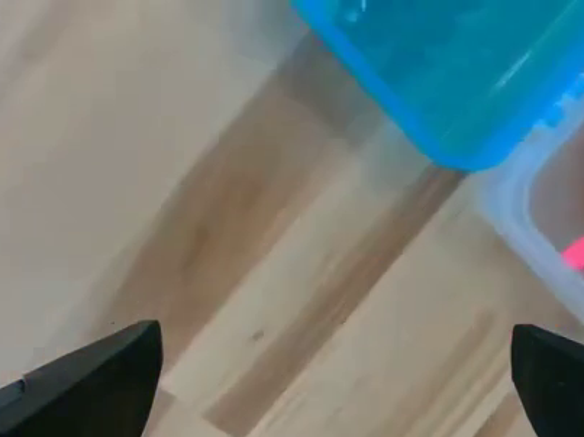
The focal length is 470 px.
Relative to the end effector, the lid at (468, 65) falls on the right.
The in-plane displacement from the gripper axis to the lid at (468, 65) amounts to 2.3in right and 2.6in up.
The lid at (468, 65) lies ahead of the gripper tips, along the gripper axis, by 4.6in.
